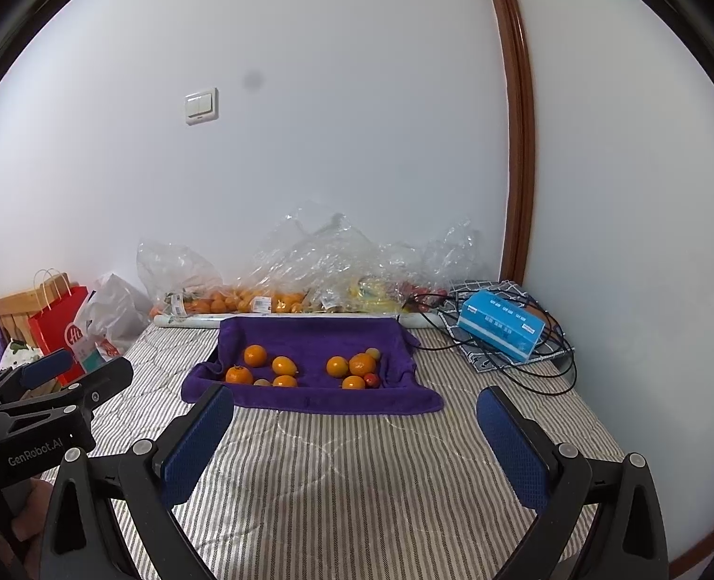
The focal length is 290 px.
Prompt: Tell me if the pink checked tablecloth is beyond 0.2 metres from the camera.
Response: No pink checked tablecloth visible

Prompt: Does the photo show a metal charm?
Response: No

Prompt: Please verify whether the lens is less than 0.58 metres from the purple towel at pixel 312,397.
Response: Yes

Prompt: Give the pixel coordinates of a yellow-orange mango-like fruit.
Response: 283,365

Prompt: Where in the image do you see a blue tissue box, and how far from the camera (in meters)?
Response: 501,329, 0.467 metres

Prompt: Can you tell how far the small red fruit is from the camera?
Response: 0.418 metres

